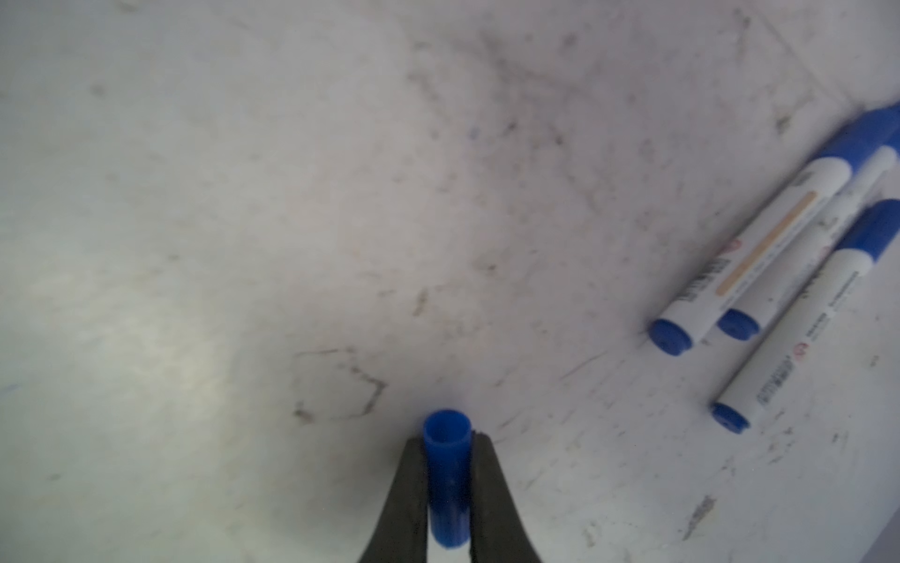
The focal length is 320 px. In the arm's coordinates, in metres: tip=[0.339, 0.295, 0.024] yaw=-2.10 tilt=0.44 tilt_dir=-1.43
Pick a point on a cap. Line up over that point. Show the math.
Cap: at (446, 487)
Where the gripper would land: (441, 453)
Offset right in the image: about -0.003 m
Offset up in the image: about -0.002 m
Image right, in the arm's axes = (cos(yaw), sin(yaw)) = (cos(-2.10), sin(-2.10)) = (-0.505, -0.863)
Image up, in the arm's axes = (-sin(yaw), cos(yaw)) = (0.863, -0.505)
Move = offset right * image right + offset up * image up = -0.003 * (-0.505, -0.863) + (-0.002) * (0.863, -0.505) = (0.000, 0.004) m
Target = tip + move = (0.339, 0.295) + (0.000, 0.004) = (0.339, 0.299) m
Distance to move = sqrt(0.000^2 + 0.004^2) = 0.004 m
Lined up before moving (within 0.02 m)? 0.004 < 0.02, so yes
